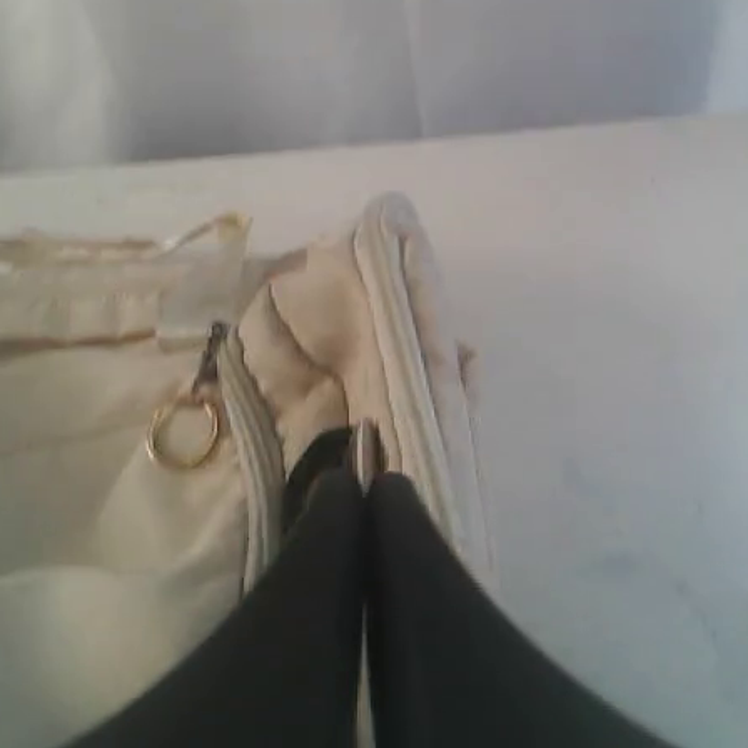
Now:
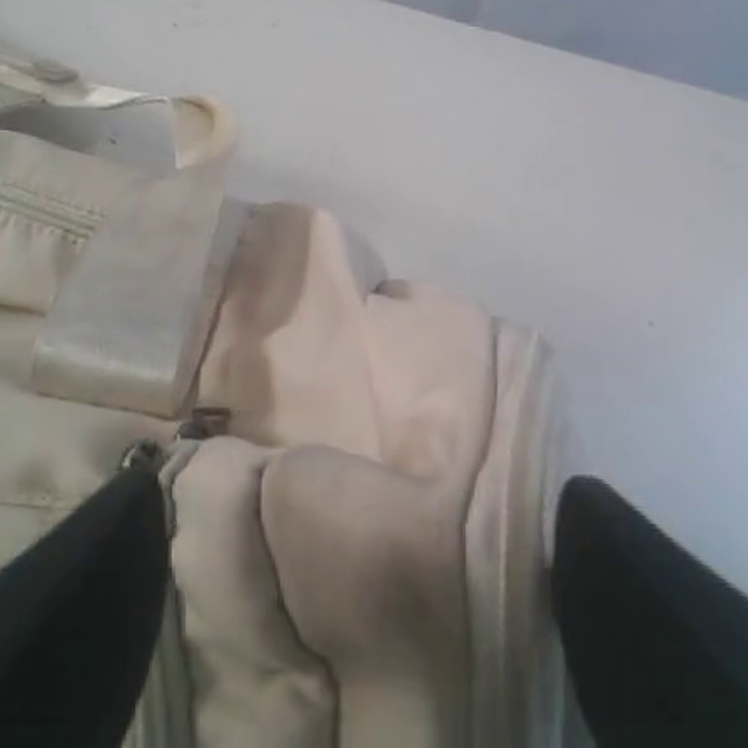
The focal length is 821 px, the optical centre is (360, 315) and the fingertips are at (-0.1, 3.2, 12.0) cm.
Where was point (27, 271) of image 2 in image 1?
[145, 313]
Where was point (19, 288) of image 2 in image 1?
[142, 322]
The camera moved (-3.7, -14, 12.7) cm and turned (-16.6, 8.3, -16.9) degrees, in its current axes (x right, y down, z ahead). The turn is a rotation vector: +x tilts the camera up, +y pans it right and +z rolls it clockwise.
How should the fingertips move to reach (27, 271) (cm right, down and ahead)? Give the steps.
Match in image 1: (145, 313)
Lens distortion: small
With the camera's turn undone = (145, 313) rotated by (16.6, -8.3, 16.9) degrees = (45, -25)
Disparity in y = -25 - 271 = -296 px
Pixels from centre = -25 - 315 = -340 px
Depth = (focal length * move down - pixels from centre * move ahead) / disparity = (821 * (-14) - (-340) * 12.7) / (-296) = (-11494 - (-4318)) / (-296) = -7176 / (-296) = 24.2 cm
Right of the camera = (x - centre x) * depth / focal length = (27 - 360) * 24.2 / 821 = -9.8 cm
Down from the camera = (y - centre y) * depth / focal length = (271 - 315) * 24.2 / 821 = -1.3 cm
Offset = (right, down, depth) - fingertips = (-9.8, -1.3, 24.2) - (-0.1, 3.2, 12.0) = (-9.7, -4.5, 12.2) cm
Between the fingers? no
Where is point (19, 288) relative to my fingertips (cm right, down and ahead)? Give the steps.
Match in image 1: (142, 322)
Lens distortion: small
With the camera's turn undone = (142, 322) rotated by (16.6, -8.3, 16.9) degrees = (39, -16)
Disparity in y = -16 - 288 = -304 px
Pixels from centre = -16 - 315 = -331 px
Depth = (focal length * move down - pixels from centre * move ahead) / disparity = (821 * (-14) - (-331) * 12.7) / (-304) = (-11494 - (-4203.7)) / (-304) = -7290.3 / (-304) = 24.0 cm
Right of the camera = (x - centre x) * depth / focal length = (19 - 360) * 24.0 / 821 = -10.0 cm
Down from the camera = (y - centre y) * depth / focal length = (288 - 315) * 24.0 / 821 = -0.8 cm
Offset = (right, down, depth) - fingertips = (-10.0, -0.8, 24.0) - (-0.1, 3.2, 12.0) = (-9.9, -4.0, 12.0) cm
Between the fingers? no
